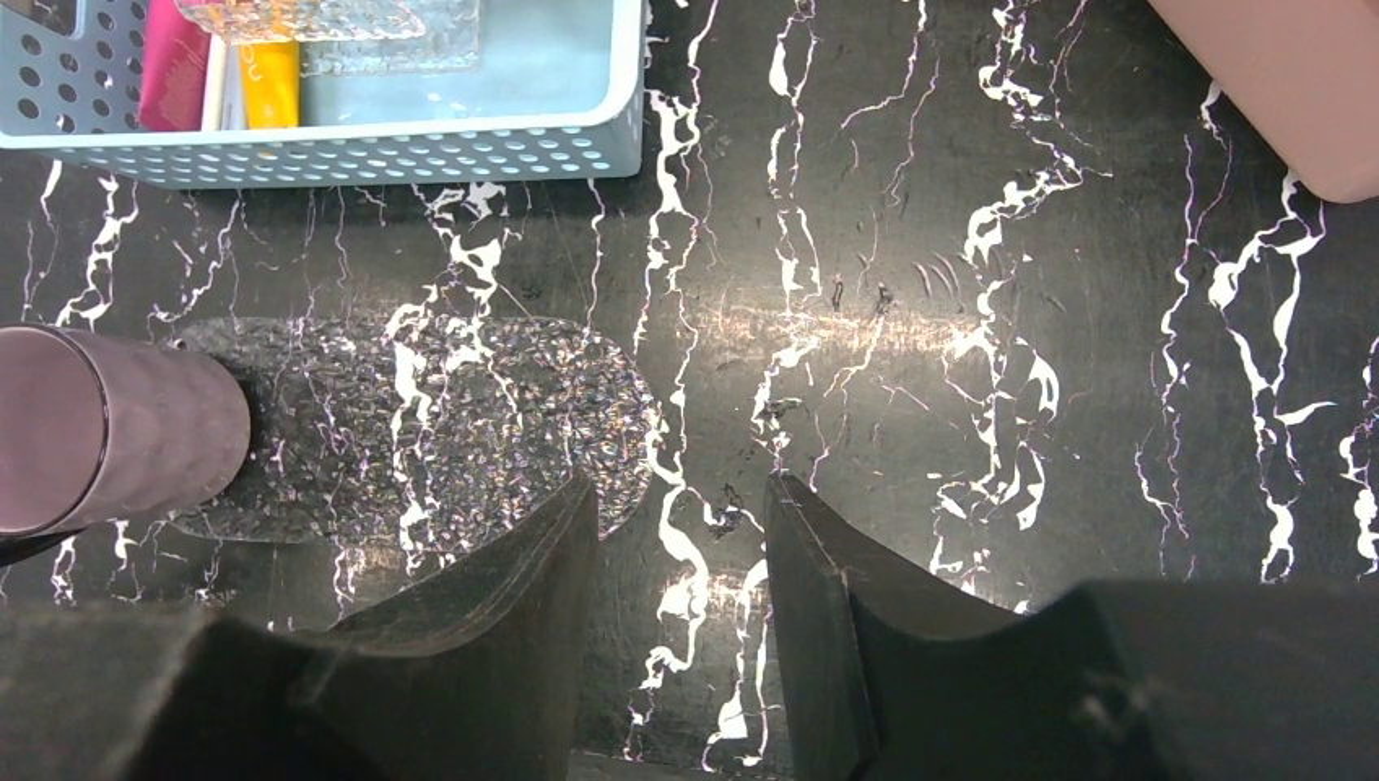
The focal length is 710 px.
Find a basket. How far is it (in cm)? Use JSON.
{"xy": [553, 85], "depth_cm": 35.6}
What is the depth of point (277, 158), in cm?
32.2
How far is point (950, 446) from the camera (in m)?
0.325
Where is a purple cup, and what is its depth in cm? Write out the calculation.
Location: (122, 410)
Edge pixels: (125, 340), (125, 518)
Apparent span = 518 - 340 = 178 px
True span ≈ 7.8 cm
Depth = focal length * true span / apparent span = 710 * 7.8 / 178 = 31.1 cm
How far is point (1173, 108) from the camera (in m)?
0.318
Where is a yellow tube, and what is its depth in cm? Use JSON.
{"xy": [270, 61], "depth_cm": 35.3}
